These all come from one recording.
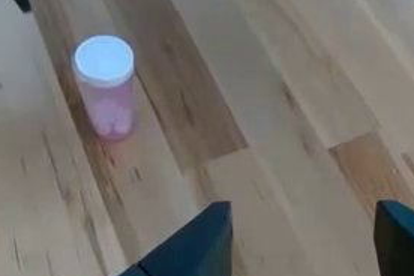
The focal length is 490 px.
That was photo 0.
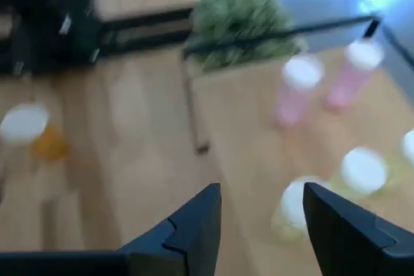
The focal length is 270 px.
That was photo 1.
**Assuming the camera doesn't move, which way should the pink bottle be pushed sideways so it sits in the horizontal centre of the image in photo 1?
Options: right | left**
left

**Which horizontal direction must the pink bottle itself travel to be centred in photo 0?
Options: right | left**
right

